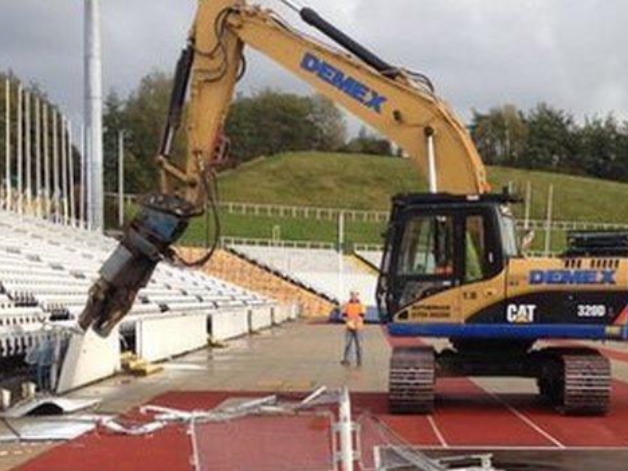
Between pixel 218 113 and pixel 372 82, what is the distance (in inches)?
97.9

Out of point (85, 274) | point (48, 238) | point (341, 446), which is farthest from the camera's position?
point (48, 238)

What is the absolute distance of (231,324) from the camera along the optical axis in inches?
1613

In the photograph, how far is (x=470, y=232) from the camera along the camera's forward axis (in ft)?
56.7

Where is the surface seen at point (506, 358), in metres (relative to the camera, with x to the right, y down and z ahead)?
(2.94, 1.89, 18.36)

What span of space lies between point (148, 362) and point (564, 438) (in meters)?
12.3

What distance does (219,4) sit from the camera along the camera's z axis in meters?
19.4

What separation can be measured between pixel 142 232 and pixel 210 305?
26468 mm

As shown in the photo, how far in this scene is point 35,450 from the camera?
13.4 meters

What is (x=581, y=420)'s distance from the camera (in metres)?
16.7

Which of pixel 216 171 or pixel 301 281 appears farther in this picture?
pixel 301 281

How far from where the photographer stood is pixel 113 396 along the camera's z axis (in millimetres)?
19457

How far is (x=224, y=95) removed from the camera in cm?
1912

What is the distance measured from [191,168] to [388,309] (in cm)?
377

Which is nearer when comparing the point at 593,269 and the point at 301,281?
the point at 593,269

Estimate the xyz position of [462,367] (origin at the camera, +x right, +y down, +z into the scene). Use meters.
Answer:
(2.25, 2.00, 18.24)

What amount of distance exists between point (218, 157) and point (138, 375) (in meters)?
6.43

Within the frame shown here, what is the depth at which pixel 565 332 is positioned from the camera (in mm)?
17203

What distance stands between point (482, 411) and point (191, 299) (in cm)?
2468

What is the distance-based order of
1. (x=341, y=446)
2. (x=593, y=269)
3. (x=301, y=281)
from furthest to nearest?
(x=301, y=281)
(x=593, y=269)
(x=341, y=446)

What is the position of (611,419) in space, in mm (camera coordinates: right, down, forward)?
(4225, 2614, 17030)

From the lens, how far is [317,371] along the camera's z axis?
26227 mm

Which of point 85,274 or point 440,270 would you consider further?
point 85,274
